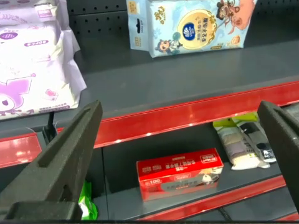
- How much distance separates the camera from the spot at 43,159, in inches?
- approximately 3.3 in
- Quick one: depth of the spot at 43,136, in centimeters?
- approximately 29.5 cm
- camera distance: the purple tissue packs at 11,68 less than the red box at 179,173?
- yes
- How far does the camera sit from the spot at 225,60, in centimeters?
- approximately 39.8 cm
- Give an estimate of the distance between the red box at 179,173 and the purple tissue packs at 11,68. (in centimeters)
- approximately 43.7 cm
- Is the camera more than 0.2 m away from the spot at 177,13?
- yes
